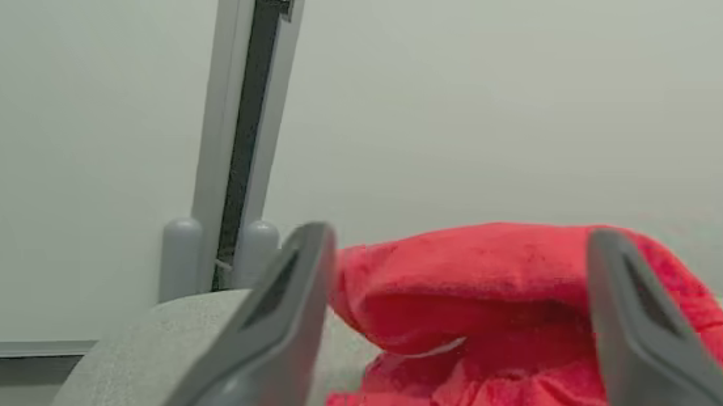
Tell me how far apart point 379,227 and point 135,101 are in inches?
11.71

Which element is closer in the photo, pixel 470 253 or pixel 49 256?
pixel 470 253

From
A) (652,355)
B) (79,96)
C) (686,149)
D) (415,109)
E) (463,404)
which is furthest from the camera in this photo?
(686,149)

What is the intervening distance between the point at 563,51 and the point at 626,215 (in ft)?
0.924

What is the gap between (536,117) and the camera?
758 millimetres

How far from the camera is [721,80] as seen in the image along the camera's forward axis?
793 millimetres

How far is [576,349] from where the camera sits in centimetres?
21.7

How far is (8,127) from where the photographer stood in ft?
2.078

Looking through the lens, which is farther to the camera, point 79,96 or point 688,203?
point 688,203

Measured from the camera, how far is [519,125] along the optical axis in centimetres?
75.9

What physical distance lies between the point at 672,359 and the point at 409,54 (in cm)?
64.0

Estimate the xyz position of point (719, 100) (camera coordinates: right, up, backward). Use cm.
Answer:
(48.5, 14.2, -81.2)

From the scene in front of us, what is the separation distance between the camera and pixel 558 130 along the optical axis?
77.5 cm

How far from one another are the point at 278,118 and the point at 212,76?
77 mm

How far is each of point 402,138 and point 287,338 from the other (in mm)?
660

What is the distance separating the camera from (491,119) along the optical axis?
747mm

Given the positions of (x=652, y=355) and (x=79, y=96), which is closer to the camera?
(x=652, y=355)

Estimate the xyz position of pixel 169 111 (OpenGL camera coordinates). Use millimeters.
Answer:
(-185, 88, -662)

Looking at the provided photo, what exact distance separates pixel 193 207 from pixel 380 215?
0.685 feet

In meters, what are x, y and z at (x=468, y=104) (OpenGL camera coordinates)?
(0.121, 0.114, -0.730)

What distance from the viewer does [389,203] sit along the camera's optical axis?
30.44 inches

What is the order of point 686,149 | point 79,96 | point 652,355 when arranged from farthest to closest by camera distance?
1. point 686,149
2. point 79,96
3. point 652,355

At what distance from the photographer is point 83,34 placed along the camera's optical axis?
611mm
